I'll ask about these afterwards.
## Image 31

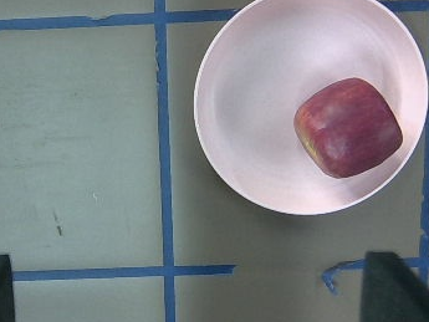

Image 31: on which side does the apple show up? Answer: Right.
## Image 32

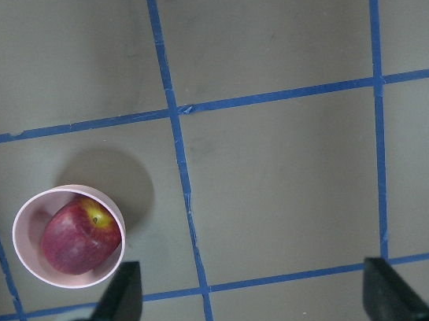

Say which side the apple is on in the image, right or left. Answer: Left.
